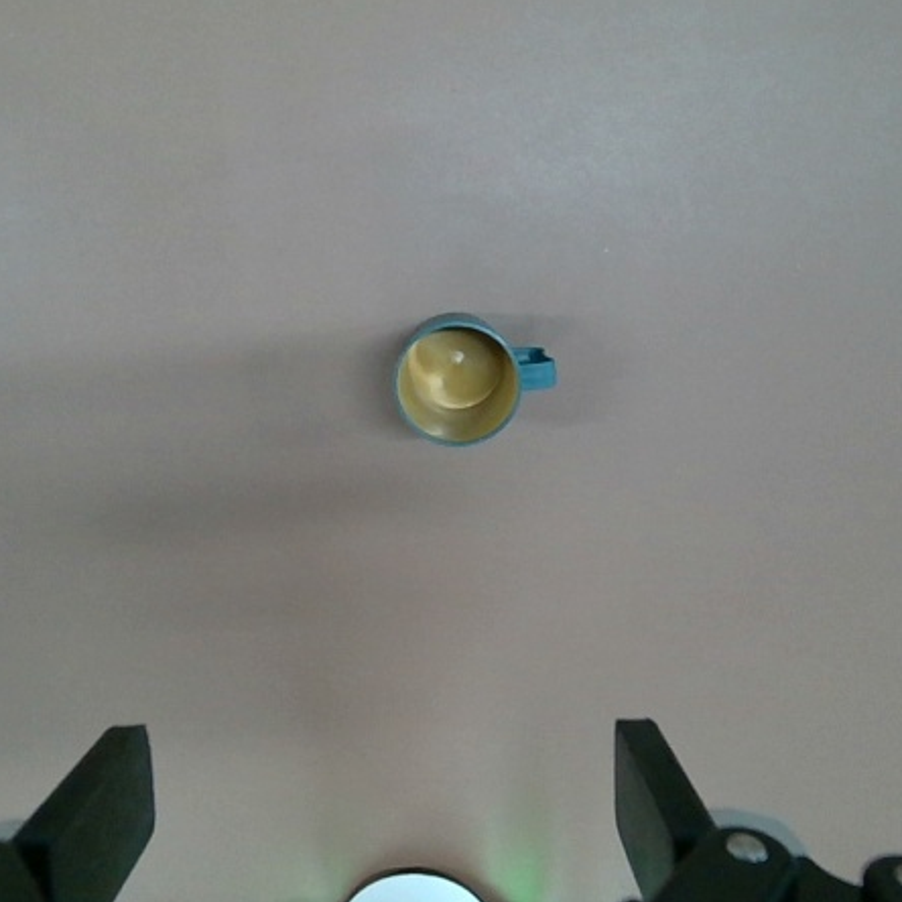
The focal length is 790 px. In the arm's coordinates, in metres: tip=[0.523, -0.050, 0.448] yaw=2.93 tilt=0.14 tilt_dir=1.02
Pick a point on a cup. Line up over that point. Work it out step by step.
Cup: at (460, 376)
Going straight down, the gripper lands at: (443, 383)
Error right in the image ≈ 0.012 m
Error up in the image ≈ 0.005 m
Image right, in the arm's axes = (cos(yaw), sin(yaw)) = (cos(2.93), sin(2.93)) = (-0.978, 0.210)
Image up, in the arm's axes = (-sin(yaw), cos(yaw)) = (-0.210, -0.978)
Move = error right × image right + error up × image up = 0.012 × (-0.978, 0.210) + 0.005 × (-0.210, -0.978) = (-0.013, -0.002) m
Target = tip + move = (0.523, -0.050) + (-0.013, -0.002) = (0.510, -0.052) m
Length of the move = √((-0.013)² + (-0.002)²) = 0.013 m
Lined up to begin with (within 0.02 m)? 0.013 < 0.02, so yes
